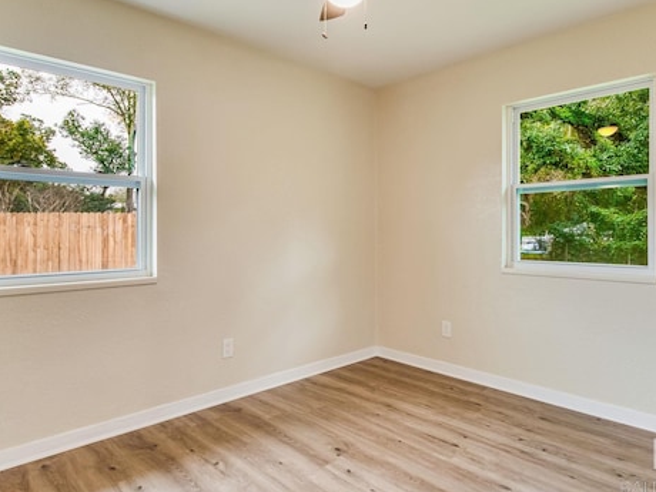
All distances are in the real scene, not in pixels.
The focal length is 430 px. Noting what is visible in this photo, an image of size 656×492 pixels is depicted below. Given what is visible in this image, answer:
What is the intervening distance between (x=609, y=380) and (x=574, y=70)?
204 centimetres

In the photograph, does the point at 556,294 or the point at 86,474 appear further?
the point at 556,294

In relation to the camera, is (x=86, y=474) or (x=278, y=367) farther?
(x=278, y=367)

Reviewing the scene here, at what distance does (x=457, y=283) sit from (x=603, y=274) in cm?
108

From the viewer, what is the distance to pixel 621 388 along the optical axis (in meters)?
2.71

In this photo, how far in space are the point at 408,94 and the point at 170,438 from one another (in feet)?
10.6

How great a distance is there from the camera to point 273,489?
2.08 m

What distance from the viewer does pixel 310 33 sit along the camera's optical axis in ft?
9.57

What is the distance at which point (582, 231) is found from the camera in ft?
9.61

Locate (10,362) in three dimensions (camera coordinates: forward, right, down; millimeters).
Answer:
(2280, -1618, 593)

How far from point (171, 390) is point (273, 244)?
122cm

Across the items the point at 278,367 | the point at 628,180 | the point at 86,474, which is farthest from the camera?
the point at 278,367

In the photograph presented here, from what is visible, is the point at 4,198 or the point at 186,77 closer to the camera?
the point at 4,198

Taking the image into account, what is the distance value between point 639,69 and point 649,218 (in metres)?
0.92

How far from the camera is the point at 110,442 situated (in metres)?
2.53

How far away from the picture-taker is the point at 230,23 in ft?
9.14

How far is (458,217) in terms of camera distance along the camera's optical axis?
3510mm

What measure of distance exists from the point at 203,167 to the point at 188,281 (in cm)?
78

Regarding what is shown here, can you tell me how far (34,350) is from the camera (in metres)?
2.34

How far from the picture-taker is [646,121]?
8.51 feet

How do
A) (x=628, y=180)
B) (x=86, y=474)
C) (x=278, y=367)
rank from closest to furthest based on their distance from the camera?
1. (x=86, y=474)
2. (x=628, y=180)
3. (x=278, y=367)

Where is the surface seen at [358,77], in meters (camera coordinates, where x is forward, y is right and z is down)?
(3.79, 0.28, -1.51)

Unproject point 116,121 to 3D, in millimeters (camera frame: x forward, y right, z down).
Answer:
(2656, -1297, -765)
